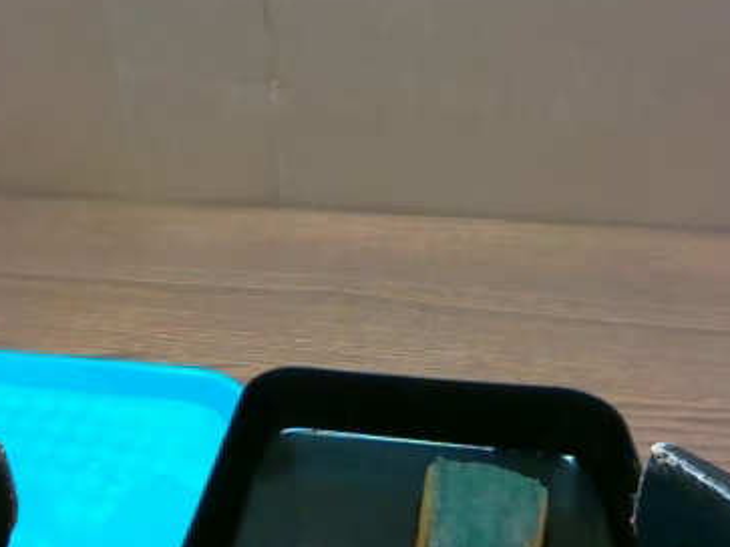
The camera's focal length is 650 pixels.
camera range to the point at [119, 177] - 26 inches
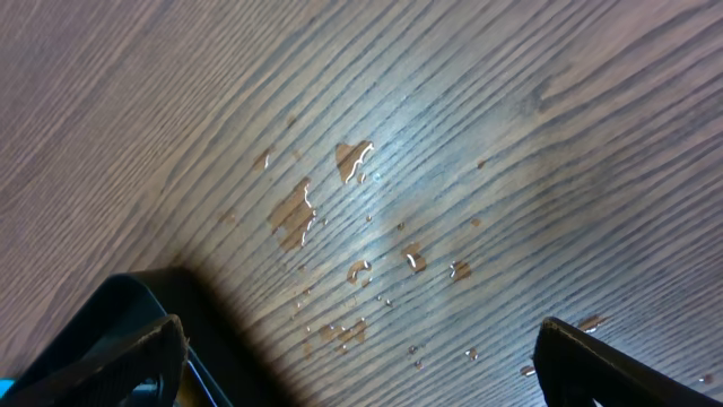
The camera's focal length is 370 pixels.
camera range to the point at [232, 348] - 9 inches
